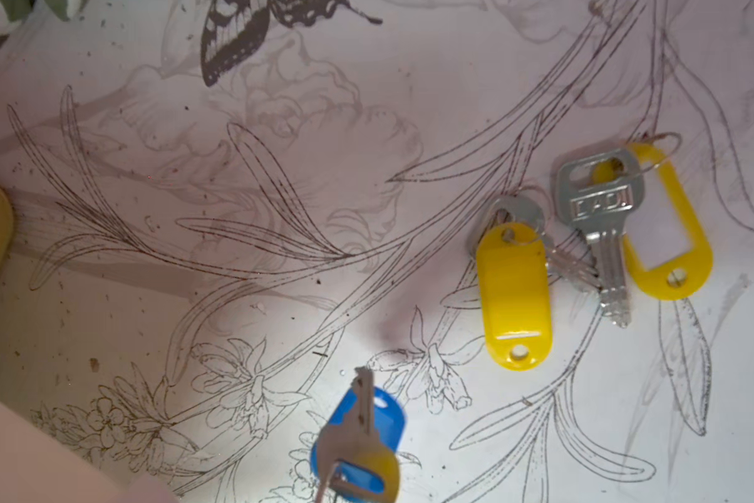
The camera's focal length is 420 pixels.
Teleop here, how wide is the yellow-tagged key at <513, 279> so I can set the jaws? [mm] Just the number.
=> 22
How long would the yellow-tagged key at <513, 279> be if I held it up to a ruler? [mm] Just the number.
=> 48
